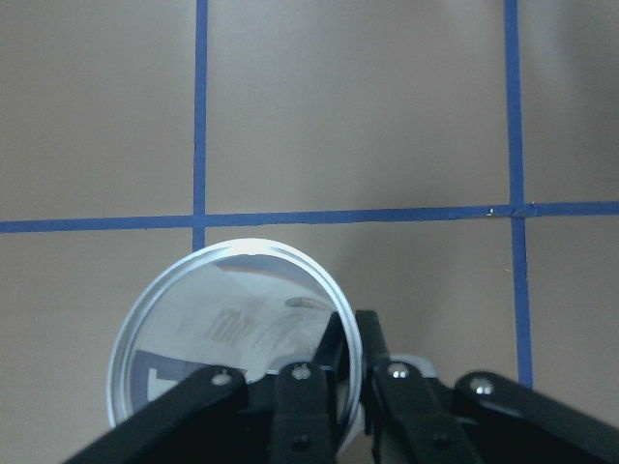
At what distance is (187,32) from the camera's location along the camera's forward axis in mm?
369

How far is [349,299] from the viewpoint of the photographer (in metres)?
0.339

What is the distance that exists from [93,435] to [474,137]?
370 mm

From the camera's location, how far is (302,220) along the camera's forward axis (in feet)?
1.137

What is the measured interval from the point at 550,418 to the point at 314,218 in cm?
25.9

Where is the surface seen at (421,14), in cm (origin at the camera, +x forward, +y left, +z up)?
(35.1, -8.0, 16.7)

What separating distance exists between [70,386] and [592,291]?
40.0 centimetres

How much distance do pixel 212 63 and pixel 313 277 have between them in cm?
25.7

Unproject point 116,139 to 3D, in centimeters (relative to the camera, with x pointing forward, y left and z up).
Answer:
(36.8, 16.4, 7.4)

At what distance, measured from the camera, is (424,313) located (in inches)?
13.07

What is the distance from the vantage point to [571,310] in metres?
0.322

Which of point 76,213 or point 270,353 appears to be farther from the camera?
point 76,213

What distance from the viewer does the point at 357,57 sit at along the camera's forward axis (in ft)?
1.158

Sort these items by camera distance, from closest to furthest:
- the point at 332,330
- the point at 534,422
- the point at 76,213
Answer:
the point at 534,422 → the point at 332,330 → the point at 76,213

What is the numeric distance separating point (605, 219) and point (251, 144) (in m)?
0.268

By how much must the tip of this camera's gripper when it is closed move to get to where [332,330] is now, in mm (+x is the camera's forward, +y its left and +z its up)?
(-15, 7, 7)

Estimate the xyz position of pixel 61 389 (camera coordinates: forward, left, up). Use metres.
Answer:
(0.355, 0.202, -0.125)

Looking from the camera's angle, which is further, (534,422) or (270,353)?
(270,353)

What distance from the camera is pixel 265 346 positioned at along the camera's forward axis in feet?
0.660

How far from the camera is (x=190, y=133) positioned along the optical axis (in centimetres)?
36.2

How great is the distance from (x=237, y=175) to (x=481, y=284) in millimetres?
202

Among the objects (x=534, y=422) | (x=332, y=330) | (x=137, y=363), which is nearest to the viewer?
(x=534, y=422)

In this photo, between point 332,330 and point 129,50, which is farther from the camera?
point 129,50

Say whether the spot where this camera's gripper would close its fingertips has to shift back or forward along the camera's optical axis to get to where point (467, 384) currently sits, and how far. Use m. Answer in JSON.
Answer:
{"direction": "back", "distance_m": 0.052}

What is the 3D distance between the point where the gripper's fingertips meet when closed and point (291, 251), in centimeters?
4.3

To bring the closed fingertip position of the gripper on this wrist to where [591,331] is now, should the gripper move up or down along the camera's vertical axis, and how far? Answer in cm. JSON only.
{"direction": "down", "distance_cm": 3.3}

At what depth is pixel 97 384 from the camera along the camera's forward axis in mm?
352
